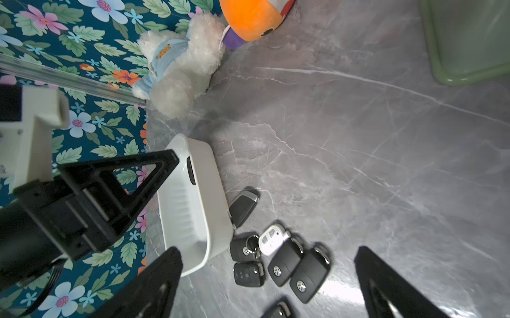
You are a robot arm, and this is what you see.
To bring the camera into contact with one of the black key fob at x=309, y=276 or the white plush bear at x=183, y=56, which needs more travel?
the white plush bear

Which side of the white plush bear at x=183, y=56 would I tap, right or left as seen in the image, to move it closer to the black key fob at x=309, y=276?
left

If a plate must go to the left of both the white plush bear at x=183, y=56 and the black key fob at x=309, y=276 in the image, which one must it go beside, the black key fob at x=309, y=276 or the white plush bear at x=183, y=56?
the white plush bear

